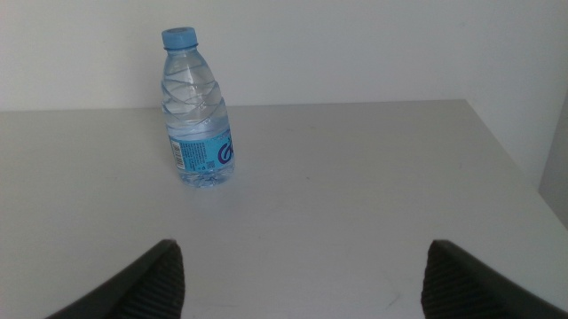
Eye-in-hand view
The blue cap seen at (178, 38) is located 30.1 cm from the end effector's fingertips.
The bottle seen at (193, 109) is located 29.3 cm from the end effector's fingertips.
